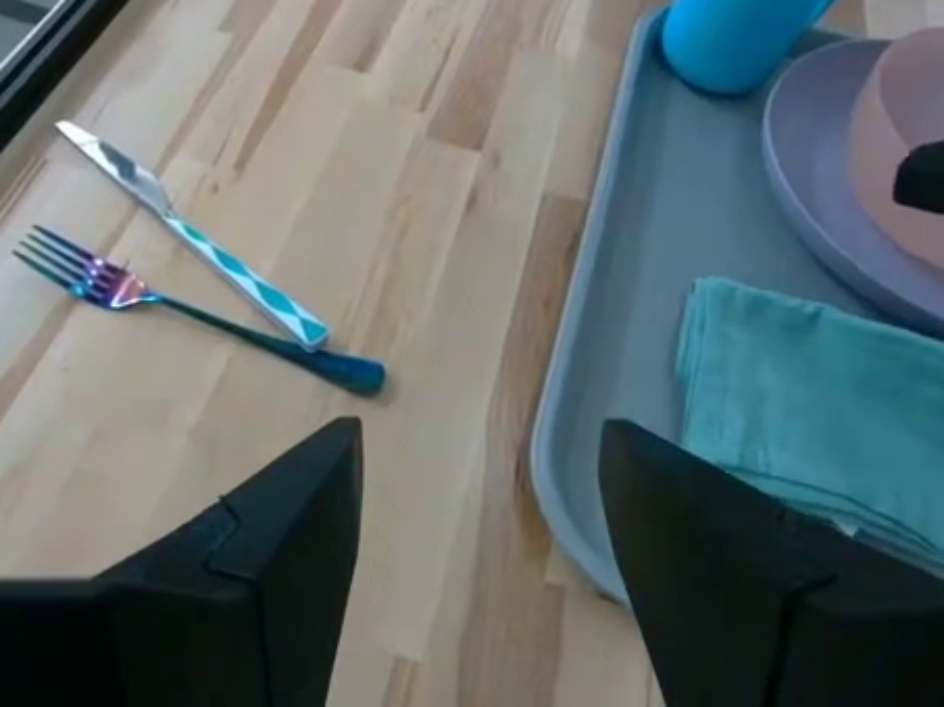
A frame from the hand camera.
To line up with the teal folded cloth napkin near (842, 426), the gripper must shift right.
To be level with the teal folded cloth napkin near (842, 426), the gripper must still advance 0.220 metres.
The off-center distance of the fork near (186, 305) from the gripper centerline is 0.142 metres left.
